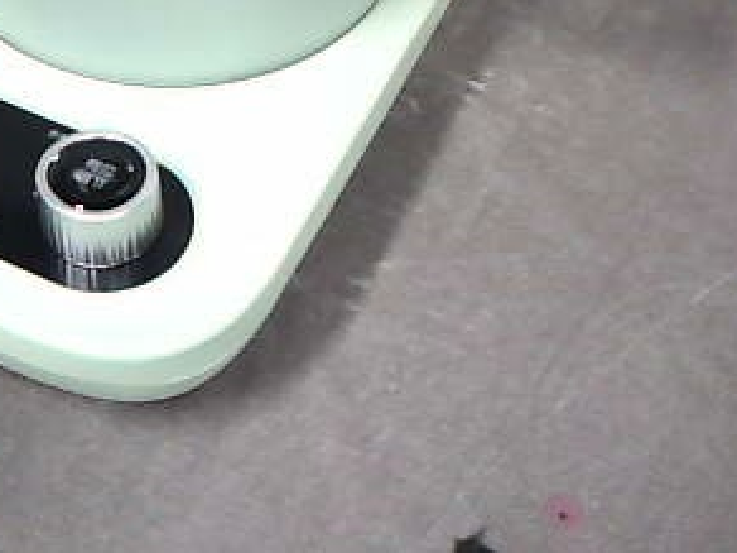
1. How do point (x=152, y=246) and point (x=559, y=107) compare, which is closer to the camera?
Point (x=152, y=246)
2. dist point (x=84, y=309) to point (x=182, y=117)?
7.5 centimetres
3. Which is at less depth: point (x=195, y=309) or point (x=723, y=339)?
Point (x=195, y=309)
